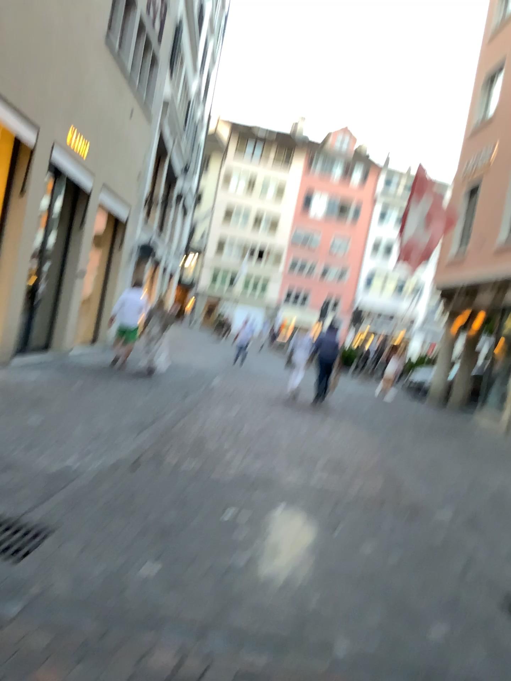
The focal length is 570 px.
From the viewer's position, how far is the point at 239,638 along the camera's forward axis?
229 centimetres

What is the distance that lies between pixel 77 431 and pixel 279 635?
256 cm

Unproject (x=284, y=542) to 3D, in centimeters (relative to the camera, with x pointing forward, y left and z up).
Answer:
(295, -16, -109)

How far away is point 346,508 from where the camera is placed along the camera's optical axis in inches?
134

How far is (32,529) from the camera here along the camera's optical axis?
9.52ft

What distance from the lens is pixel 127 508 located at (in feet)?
10.5

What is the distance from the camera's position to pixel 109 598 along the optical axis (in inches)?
88.8

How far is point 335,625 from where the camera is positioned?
231 cm

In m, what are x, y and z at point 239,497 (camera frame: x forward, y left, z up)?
(3.44, 0.09, -1.00)

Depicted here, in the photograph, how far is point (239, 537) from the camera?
9.69 ft

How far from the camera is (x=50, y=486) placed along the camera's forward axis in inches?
136

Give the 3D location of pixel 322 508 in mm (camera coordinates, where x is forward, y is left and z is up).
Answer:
(3369, -402, -1044)

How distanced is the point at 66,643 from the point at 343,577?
1.25 m

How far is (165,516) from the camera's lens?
3123mm
